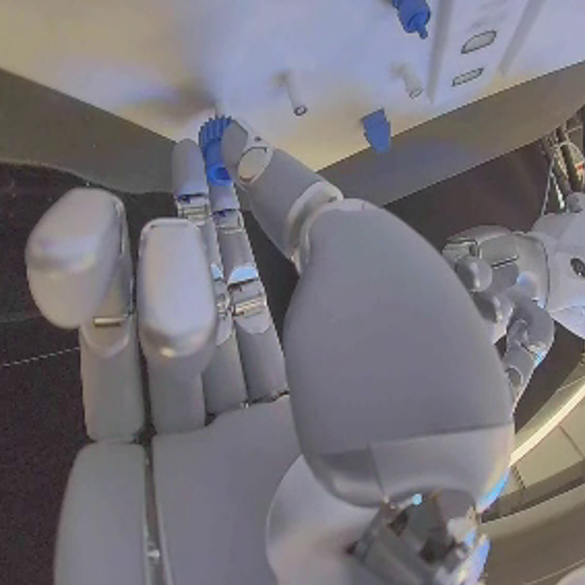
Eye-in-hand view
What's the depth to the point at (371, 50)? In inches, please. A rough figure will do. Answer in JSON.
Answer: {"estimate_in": 5}
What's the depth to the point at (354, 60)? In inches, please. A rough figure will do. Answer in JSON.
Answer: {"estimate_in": 5}
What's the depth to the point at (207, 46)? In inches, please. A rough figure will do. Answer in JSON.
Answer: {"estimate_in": 4}
